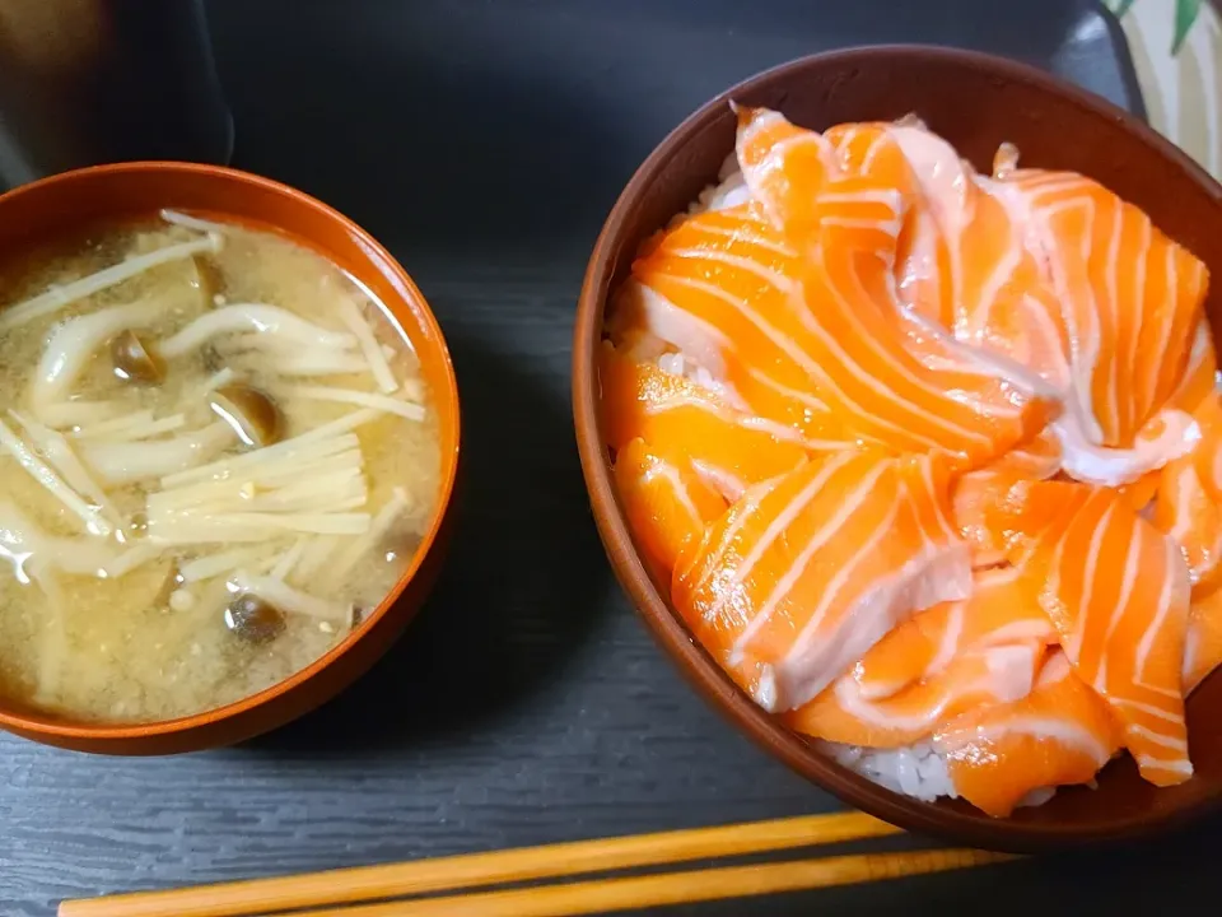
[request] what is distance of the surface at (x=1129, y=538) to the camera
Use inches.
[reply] 12.8 in.
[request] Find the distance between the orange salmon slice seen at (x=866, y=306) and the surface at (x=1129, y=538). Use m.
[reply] Roughly 0.068 m.
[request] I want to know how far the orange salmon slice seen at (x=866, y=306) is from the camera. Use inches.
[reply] Close to 13.2 in.
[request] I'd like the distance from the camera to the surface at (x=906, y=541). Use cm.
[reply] I'd estimate 31.9 cm.
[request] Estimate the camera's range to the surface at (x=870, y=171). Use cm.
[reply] It's 34.4 cm away.
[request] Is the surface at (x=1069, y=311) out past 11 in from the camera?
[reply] Yep.
